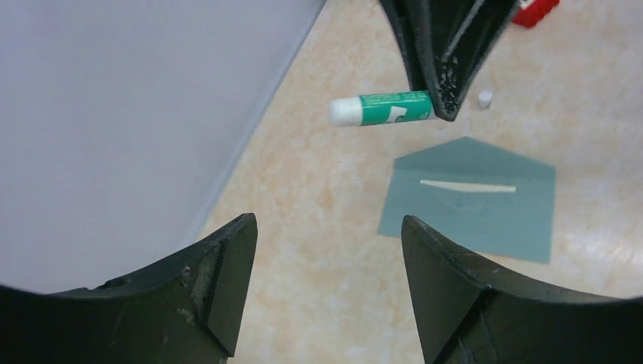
Q: How far are you from the green glue stick? Measure from the fingertips. A rough figure will do. Tell me briefly.
A: roughly 83mm
Q: Is the envelope on the left or right of the gripper as seen in the photo? Tell me briefly.
A: Right.
Q: Should the TCP slide left or right to align with the small white cap at pixel (344, 108)? Tell me briefly.
A: For the small white cap at pixel (344, 108), it's right.
Q: How much further along its pointing direction must the tool tip go to reach the level of the envelope? A rough figure will do. Tell me briefly.
A: 211mm more.
